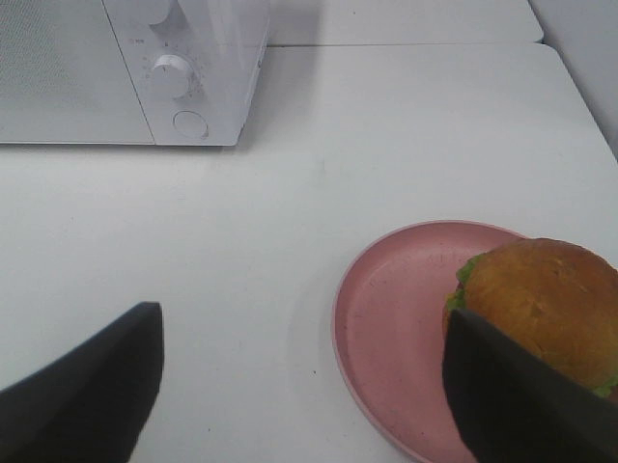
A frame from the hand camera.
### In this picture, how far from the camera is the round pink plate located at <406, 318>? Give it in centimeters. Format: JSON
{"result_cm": 38.9}

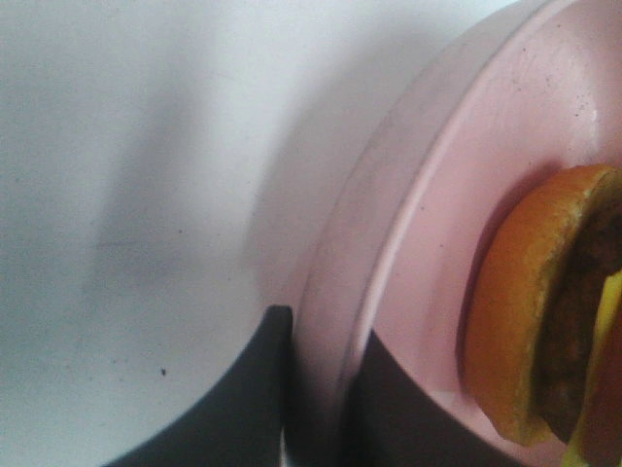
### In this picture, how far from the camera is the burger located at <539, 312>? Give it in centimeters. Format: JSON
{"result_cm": 14.7}

